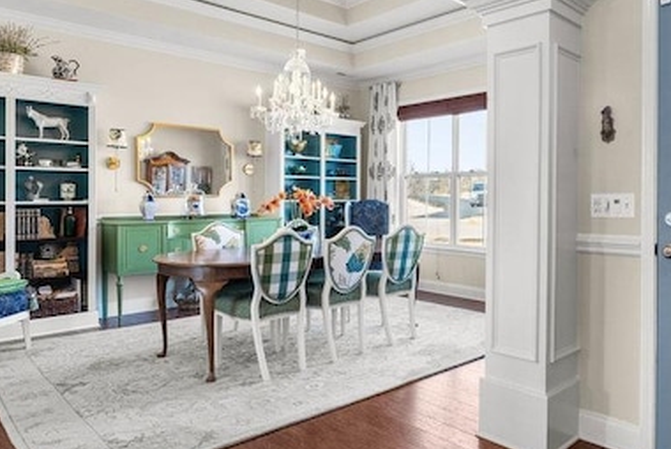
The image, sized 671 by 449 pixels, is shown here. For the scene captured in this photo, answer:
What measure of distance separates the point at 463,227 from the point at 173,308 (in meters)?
3.25

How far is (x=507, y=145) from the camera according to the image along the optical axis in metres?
2.45

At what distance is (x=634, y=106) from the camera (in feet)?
7.33

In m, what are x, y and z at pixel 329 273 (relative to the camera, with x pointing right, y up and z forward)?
(-0.02, -0.33, 3.71)

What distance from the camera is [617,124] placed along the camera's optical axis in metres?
2.31

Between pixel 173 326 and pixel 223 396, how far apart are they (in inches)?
75.0

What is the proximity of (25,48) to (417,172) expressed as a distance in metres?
4.13

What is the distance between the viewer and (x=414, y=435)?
266 centimetres

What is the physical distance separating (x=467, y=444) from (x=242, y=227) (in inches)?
150

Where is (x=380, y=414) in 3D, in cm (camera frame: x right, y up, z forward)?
(26, -103, 293)

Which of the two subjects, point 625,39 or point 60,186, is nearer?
point 625,39

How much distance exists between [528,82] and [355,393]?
6.62ft

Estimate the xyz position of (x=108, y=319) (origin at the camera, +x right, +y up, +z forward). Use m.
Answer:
(-2.06, -0.86, 5.39)

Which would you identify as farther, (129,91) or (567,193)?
(129,91)

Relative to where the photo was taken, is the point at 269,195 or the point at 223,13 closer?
the point at 223,13

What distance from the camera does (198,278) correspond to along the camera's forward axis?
3.51m

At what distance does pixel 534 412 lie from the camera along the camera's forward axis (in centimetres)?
234

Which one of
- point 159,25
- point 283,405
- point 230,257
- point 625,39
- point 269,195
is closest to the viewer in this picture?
point 625,39

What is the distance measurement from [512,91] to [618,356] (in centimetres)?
135

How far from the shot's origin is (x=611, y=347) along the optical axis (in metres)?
2.39

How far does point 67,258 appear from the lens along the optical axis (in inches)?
207

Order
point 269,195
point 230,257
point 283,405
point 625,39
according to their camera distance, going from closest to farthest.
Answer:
point 625,39 < point 283,405 < point 230,257 < point 269,195

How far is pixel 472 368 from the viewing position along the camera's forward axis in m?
3.59
